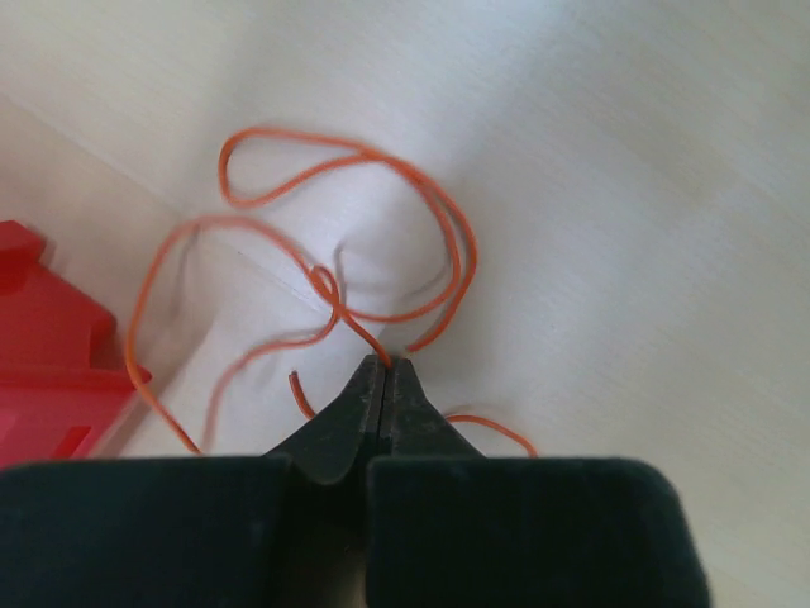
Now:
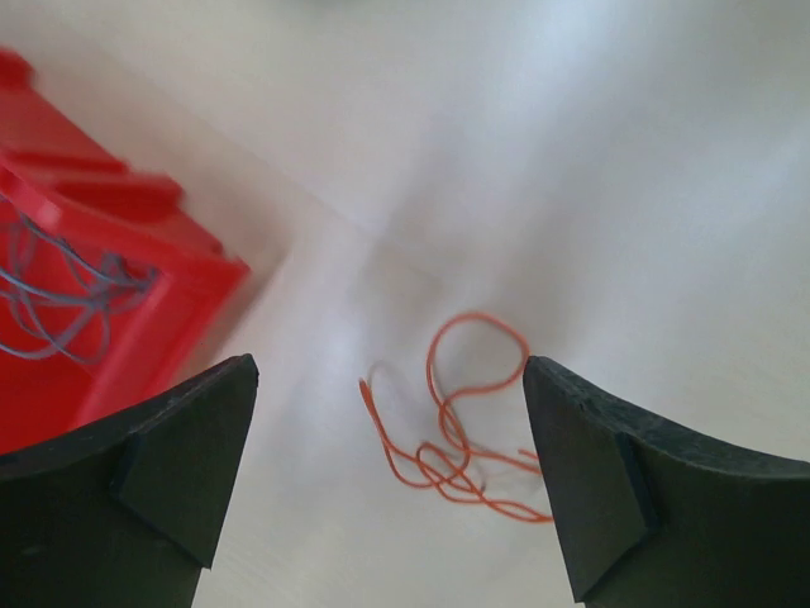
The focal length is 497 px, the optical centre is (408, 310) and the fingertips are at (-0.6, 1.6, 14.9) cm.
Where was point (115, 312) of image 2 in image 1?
out of view
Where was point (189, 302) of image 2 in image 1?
[58, 438]
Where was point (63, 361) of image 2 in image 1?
out of view
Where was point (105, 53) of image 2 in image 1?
out of view
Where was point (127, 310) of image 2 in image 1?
out of view
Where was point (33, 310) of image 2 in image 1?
out of view
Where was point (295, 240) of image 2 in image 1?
[217, 313]
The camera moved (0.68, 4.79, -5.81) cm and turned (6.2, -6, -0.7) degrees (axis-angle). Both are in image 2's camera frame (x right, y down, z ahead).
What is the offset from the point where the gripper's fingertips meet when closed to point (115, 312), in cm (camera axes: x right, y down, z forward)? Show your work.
Same point in image 1: out of view, so can't triangulate
Estimated depth ≈ 23.1 cm
Right of the camera ≈ -13.8 cm
Down from the camera ≈ 0.1 cm
From the fingertips = (right, down, depth) - fingertips = (-13.8, 0.1, 23.1) - (-0.6, 1.6, 14.9) = (-13.2, -1.5, 8.2) cm
Between the fingers? no
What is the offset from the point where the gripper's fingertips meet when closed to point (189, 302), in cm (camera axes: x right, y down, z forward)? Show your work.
Same point in image 1: (58, 438)
Lens distortion: small
With the camera's turn undone = (58, 438) rotated by (-6.2, 6, 0.7) degrees = (119, 483)
Parallax in y = 483 - 302 = 181 px
Pixels from centre = 483 - 310 = 173 px
Depth = (focal length · move down - pixels from centre · move ahead) / parallax = (497 · 4.79 - 173 · (-5.81)) / 181 = (2380.63 - (-1005.13)) / 181 = 3385.76 / 181 = 18.7 cm
Right of the camera = (x - centre x) · depth / focal length = (189 - 408) · 18.7 / 497 = -8.2 cm
Down from the camera = (y - centre y) · depth / focal length = (302 - 310) · 18.7 / 497 = -0.3 cm
From the fingertips = (right, down, depth) - fingertips = (-8.2, -0.3, 18.7) - (-0.6, 1.6, 14.9) = (-7.6, -1.9, 3.8) cm
Between the fingers? no
